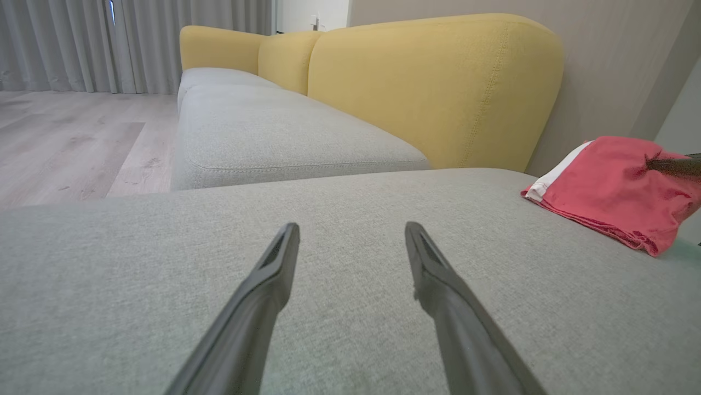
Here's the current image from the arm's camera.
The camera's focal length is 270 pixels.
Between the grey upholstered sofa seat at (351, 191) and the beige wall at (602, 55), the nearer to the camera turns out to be the grey upholstered sofa seat.
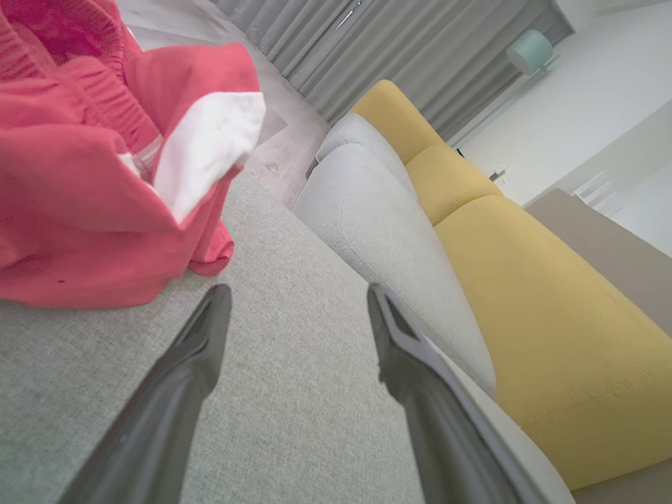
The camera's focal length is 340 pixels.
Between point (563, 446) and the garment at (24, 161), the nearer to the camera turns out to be the garment at (24, 161).
